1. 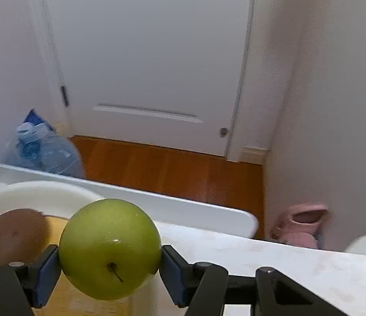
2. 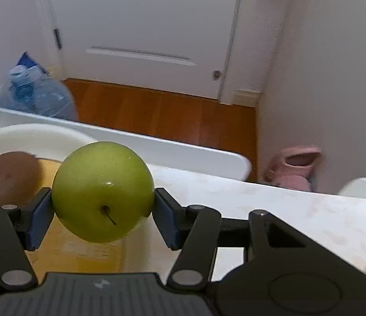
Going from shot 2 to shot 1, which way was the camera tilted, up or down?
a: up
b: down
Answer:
a
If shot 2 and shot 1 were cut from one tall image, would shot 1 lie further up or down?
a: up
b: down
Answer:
a
